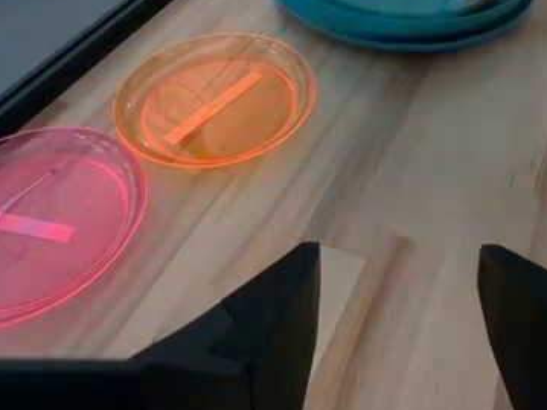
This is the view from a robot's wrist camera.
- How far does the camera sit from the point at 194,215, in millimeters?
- 347 mm
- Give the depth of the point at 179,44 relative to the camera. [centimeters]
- 47.0 cm
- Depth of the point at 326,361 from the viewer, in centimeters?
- 27.3 cm
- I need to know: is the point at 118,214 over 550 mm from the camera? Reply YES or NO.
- NO
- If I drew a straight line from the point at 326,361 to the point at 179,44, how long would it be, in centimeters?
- 32.7 cm
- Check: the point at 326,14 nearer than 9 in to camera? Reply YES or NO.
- NO
